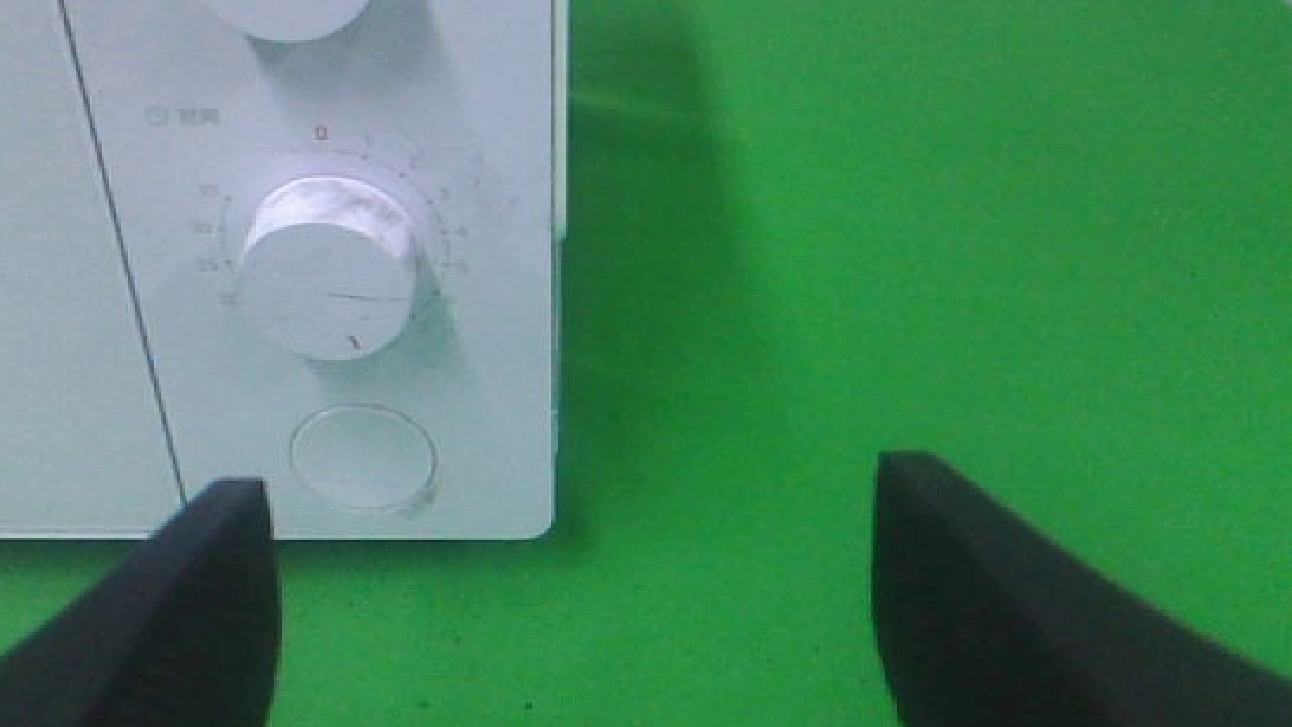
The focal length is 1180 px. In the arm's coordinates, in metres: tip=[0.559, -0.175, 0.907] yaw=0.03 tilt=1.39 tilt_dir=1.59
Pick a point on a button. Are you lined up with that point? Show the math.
Button: at (365, 458)
Where the gripper would land if lowered straight down: below the picture
Error right in the picture ≈ -0.034 m
Error up in the picture ≈ 0.132 m
Picture right, in the arm's axes = (cos(yaw), sin(yaw)) = (cos(0.03), sin(0.03)) = (1.000, 0.030)
Picture up, in the arm's axes = (-sin(yaw), cos(yaw)) = (-0.030, 1.000)
Move = error right × picture right + error up × picture up = -0.034 × (1.000, 0.030) + 0.132 × (-0.030, 1.000) = (-0.038, 0.131) m
Goal = tip + move = (0.559, -0.175) + (-0.038, 0.131) = (0.521, -0.044) m
Distance to move = √((-0.038)² + 0.131²) = 0.136 m
Lined up (within 0.02 m)? 0.136 ≥ 0.02, so no
